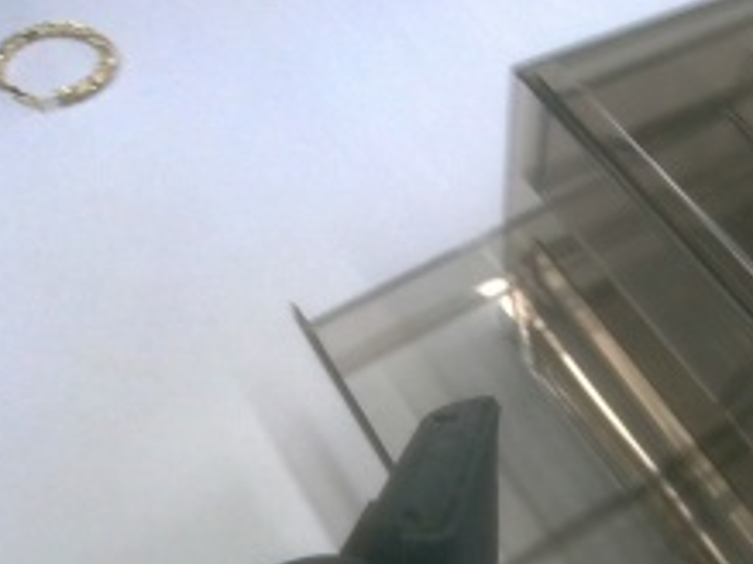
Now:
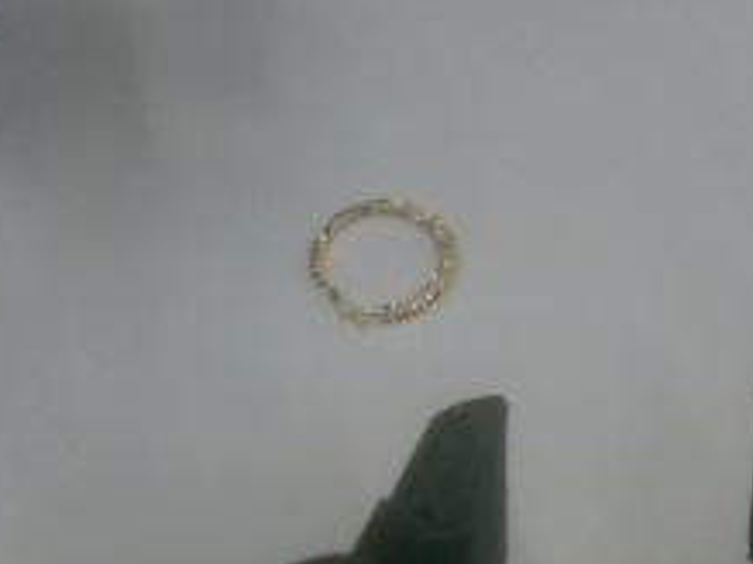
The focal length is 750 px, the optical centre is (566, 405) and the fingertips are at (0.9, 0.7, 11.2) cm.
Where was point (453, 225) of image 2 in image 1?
[111, 36]
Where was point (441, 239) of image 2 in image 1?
[102, 45]
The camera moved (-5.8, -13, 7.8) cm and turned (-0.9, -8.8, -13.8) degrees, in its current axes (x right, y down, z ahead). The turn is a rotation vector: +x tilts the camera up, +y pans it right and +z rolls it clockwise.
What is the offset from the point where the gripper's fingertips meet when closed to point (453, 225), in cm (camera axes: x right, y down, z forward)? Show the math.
Same point in image 1: (111, 36)
Lens distortion: small
Corrected for the turn = (111, 36) rotated by (0.9, 8.8, 13.8) degrees = (345, -33)
Parallax in y = -33 - 225 = -258 px
Pixels from centre = -33 - 405 = -438 px
Depth = (focal length * move down - pixels from centre * move ahead) / parallax = (750 * (-13) - (-438) * 7.8) / (-258) = (-9750 - (-3416.4)) / (-258) = -6333.6 / (-258) = 24.5 cm
Right of the camera = (x - centre x) * depth / focal length = (453 - 566) * 24.5 / 750 = -3.7 cm
Down from the camera = (y - centre y) * depth / focal length = (225 - 405) * 24.5 / 750 = -5.9 cm
From the fingertips = (right, down, depth) - fingertips = (-3.7, -5.9, 24.5) - (0.9, 0.7, 11.2) = (-4.6, -6.6, 13.3) cm
Between the fingers? no
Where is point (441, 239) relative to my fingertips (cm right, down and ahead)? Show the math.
Same point in image 1: (102, 45)
Lens distortion: small
Corrected for the turn = (102, 45) rotated by (0.9, 8.8, 13.8) degrees = (336, -25)
Parallax in y = -25 - 239 = -264 px
Pixels from centre = -25 - 405 = -430 px
Depth = (focal length * move down - pixels from centre * move ahead) / parallax = (750 * (-13) - (-430) * 7.8) / (-264) = (-9750 - (-3354)) / (-264) = -6396 / (-264) = 24.2 cm
Right of the camera = (x - centre x) * depth / focal length = (441 - 566) * 24.2 / 750 = -4.0 cm
Down from the camera = (y - centre y) * depth / focal length = (239 - 405) * 24.2 / 750 = -5.4 cm
From the fingertips = (right, down, depth) - fingertips = (-4.0, -5.4, 24.2) - (0.9, 0.7, 11.2) = (-4.9, -6.1, 13.0) cm
Between the fingers? no
